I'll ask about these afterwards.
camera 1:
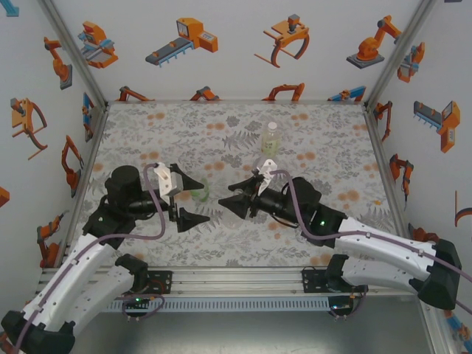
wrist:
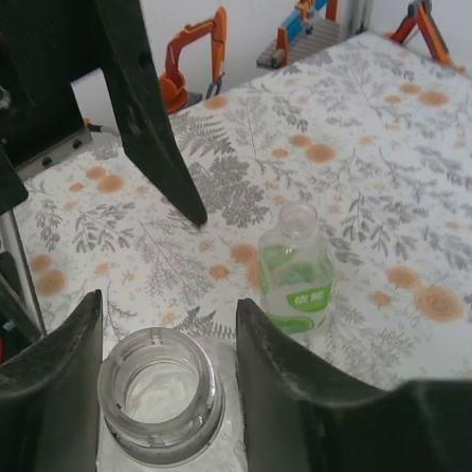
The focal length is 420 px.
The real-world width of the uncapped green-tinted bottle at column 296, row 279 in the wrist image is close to 0.061 m.
